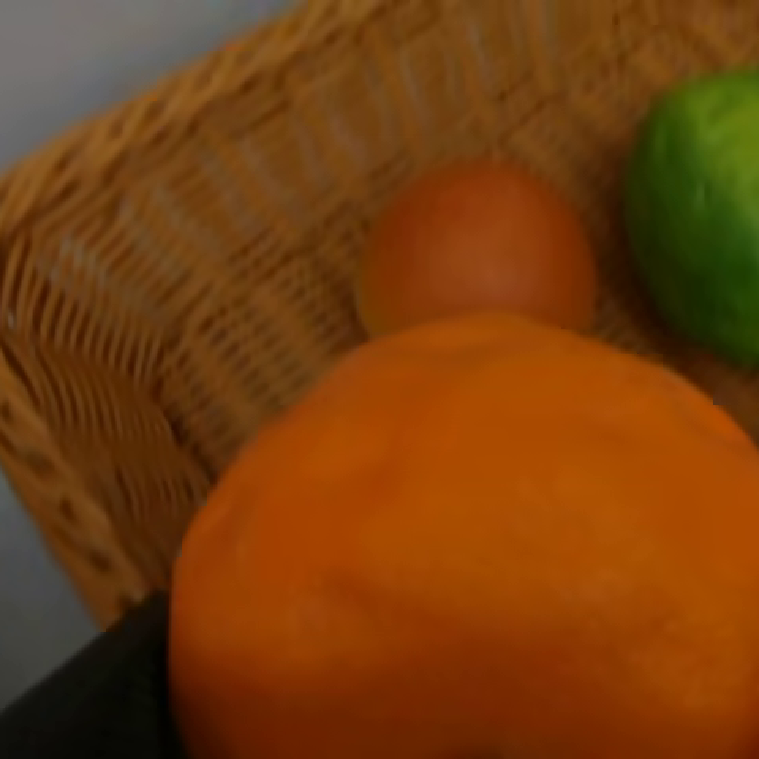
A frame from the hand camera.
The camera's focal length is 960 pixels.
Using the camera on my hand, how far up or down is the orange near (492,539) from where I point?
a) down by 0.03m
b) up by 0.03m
b) up by 0.03m
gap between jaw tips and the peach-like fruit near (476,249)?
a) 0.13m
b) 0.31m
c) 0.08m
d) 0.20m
a) 0.13m
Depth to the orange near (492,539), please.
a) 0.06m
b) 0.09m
b) 0.09m
